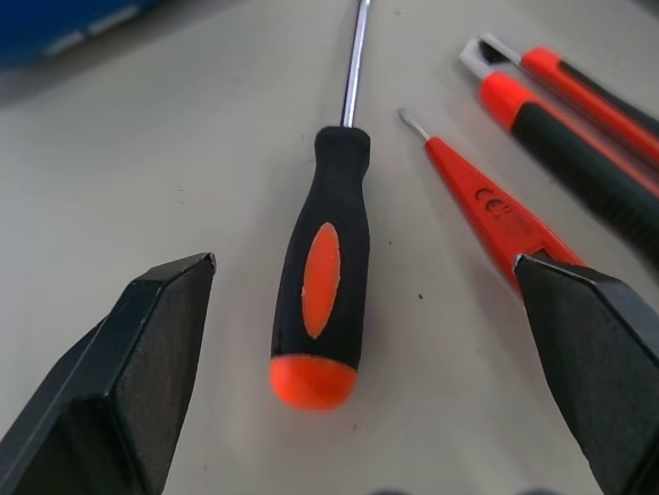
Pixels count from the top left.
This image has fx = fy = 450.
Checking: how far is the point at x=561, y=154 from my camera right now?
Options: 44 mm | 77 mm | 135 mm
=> 135 mm
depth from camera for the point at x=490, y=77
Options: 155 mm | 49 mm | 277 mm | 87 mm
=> 155 mm
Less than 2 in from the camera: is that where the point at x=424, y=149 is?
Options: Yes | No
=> No
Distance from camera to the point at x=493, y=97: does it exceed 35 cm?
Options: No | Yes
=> No
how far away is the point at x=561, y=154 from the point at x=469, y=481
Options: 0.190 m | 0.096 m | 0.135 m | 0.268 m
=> 0.096 m
